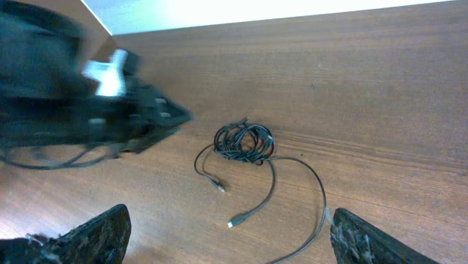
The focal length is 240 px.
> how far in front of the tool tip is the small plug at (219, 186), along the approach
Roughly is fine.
30 cm
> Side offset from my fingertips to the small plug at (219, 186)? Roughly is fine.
3 cm left
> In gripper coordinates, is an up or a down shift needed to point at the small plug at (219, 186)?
down
